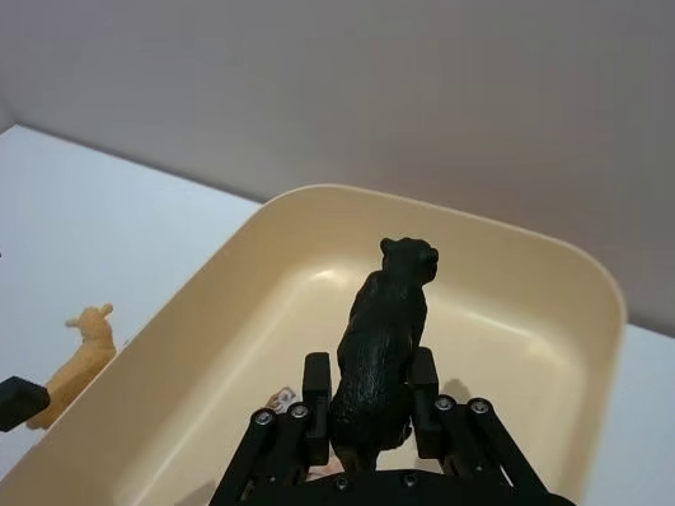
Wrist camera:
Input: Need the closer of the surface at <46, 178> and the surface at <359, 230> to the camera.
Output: the surface at <359, 230>
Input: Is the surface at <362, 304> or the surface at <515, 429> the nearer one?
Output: the surface at <362, 304>
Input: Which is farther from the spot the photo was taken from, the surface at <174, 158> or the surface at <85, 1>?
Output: the surface at <174, 158>
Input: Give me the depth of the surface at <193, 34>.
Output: 376 millimeters
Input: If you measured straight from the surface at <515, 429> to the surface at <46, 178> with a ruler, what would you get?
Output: 572 millimeters
